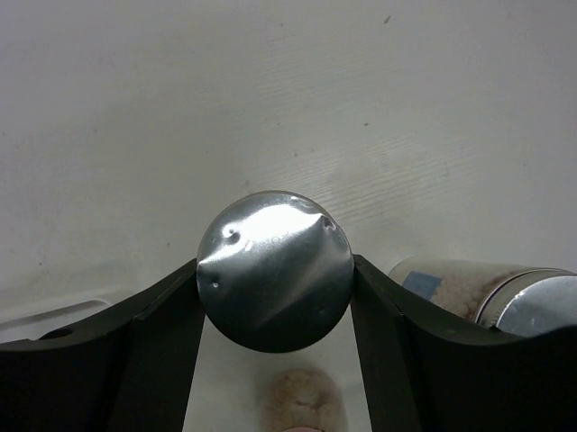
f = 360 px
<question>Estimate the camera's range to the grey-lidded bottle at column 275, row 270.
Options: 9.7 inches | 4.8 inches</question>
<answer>4.8 inches</answer>
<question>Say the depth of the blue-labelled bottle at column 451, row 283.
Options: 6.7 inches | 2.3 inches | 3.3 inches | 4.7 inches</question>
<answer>6.7 inches</answer>
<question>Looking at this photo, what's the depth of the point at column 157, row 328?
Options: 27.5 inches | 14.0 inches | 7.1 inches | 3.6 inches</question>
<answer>3.6 inches</answer>
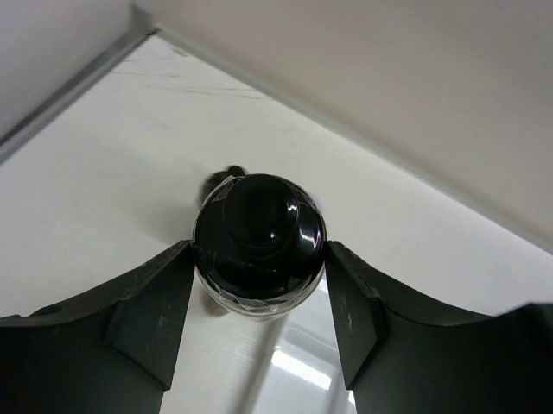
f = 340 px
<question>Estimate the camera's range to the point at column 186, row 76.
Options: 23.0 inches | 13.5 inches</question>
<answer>23.0 inches</answer>
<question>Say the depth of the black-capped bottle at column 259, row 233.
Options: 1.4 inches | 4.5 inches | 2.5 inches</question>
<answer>4.5 inches</answer>
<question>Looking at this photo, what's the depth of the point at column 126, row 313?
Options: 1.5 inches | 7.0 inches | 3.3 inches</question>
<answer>3.3 inches</answer>
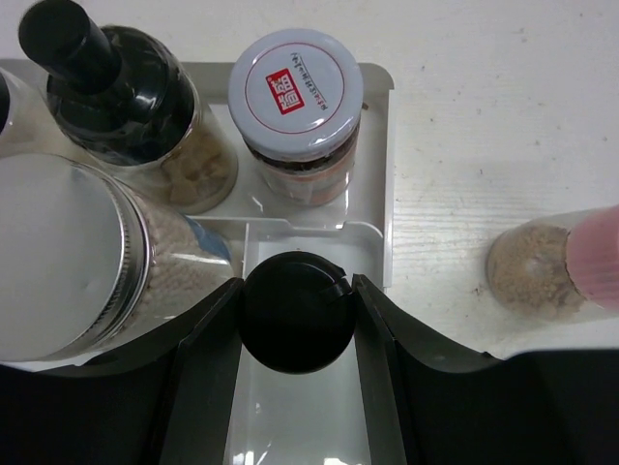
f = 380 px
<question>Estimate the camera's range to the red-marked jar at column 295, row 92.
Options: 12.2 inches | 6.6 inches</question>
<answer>6.6 inches</answer>
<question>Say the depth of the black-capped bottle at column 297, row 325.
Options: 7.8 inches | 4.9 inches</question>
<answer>4.9 inches</answer>
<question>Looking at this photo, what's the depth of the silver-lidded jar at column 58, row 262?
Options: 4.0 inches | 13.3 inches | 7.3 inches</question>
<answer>4.0 inches</answer>
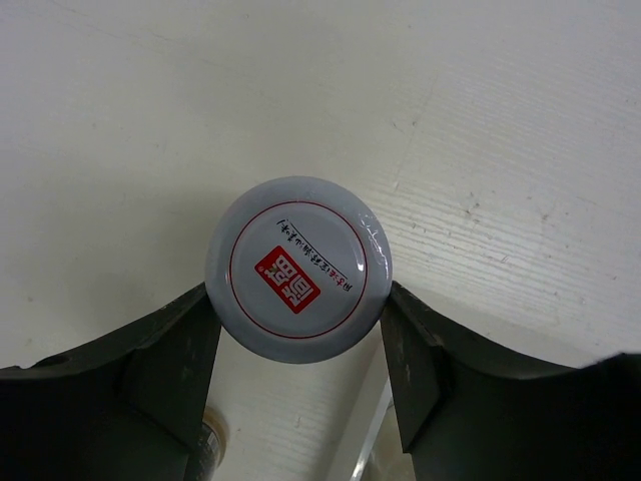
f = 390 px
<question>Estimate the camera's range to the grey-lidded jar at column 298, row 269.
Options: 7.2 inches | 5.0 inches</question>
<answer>5.0 inches</answer>
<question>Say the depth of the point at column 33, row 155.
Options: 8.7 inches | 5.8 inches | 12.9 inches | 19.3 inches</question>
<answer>8.7 inches</answer>
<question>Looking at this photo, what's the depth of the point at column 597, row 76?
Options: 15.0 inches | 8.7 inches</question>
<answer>8.7 inches</answer>
